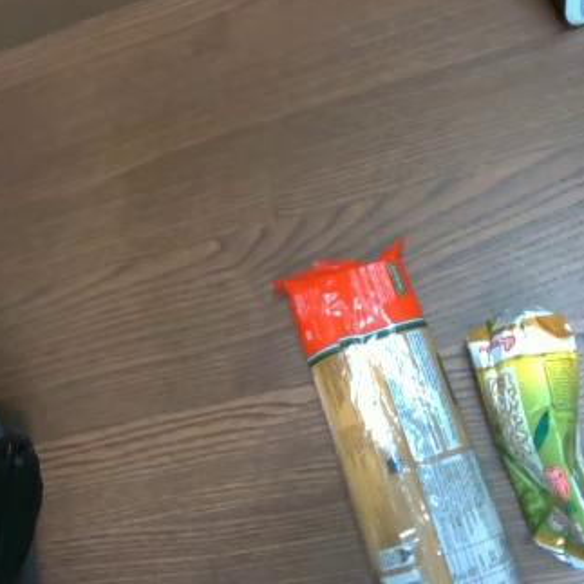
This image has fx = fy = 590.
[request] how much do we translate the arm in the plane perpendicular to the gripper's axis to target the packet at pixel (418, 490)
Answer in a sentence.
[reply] It needs 4.6 cm to the right and 19.5 cm down.
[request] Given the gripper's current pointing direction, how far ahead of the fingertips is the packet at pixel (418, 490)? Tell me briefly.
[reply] 17.4 cm along the approach axis.
